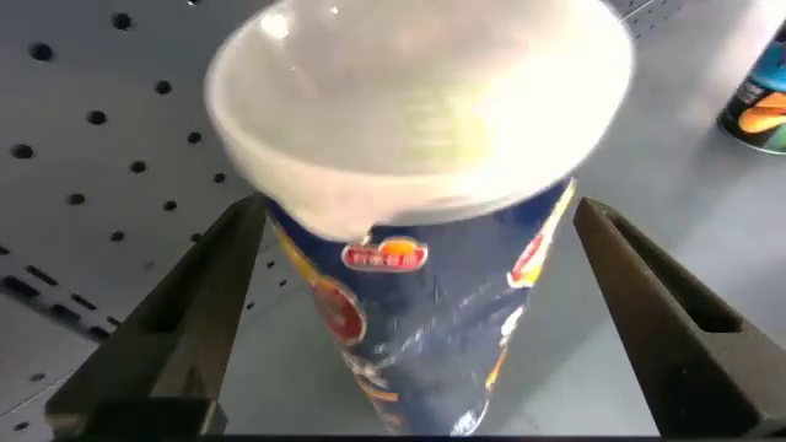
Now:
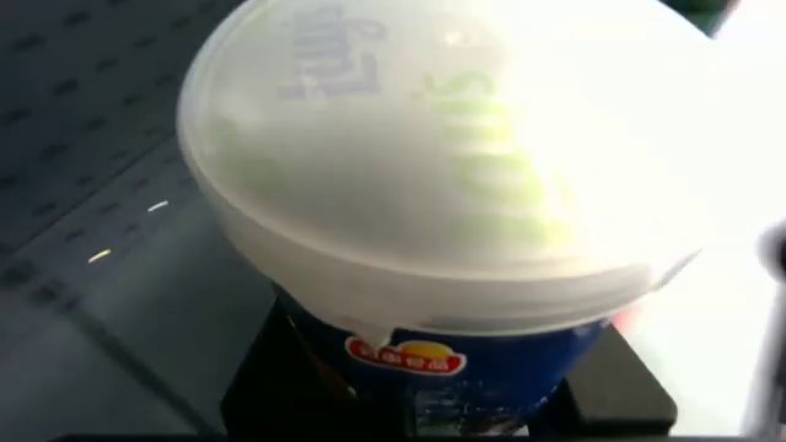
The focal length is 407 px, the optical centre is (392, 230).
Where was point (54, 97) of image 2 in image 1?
[207, 181]
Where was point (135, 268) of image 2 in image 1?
[246, 350]
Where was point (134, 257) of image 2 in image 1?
[247, 335]
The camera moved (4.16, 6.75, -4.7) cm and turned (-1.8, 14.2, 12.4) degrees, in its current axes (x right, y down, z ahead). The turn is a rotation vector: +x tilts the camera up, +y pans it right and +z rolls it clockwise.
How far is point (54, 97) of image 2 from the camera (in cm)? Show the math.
In image 1: (207, 181)
Lens distortion: small
With the camera's turn undone = (207, 181) rotated by (1.8, -14.2, -12.4) degrees = (57, 219)
Shift in y = 219 - 97 = 122 px
Pixels from centre = 219 - 230 = -11 px
Depth = (focal length × move down - pixels from centre × move ahead) / shift = (407 × 6.75 - (-11) × (-4.7)) / 122 = (2747.25 - 51.7) / 122 = 2695.55 / 122 = 22.1 cm
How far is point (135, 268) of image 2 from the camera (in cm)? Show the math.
In image 1: (246, 350)
Lens distortion: small
With the camera's turn undone = (246, 350) rotated by (1.8, -14.2, -12.4) degrees = (155, 393)
Shift in y = 393 - 268 = 125 px
Pixels from centre = 393 - 230 = 163 px
Depth = (focal length × move down - pixels from centre × move ahead) / shift = (407 × 6.75 - 163 × (-4.7)) / 125 = (2747.25 - (-766.1)) / 125 = 3513.35 / 125 = 28.1 cm
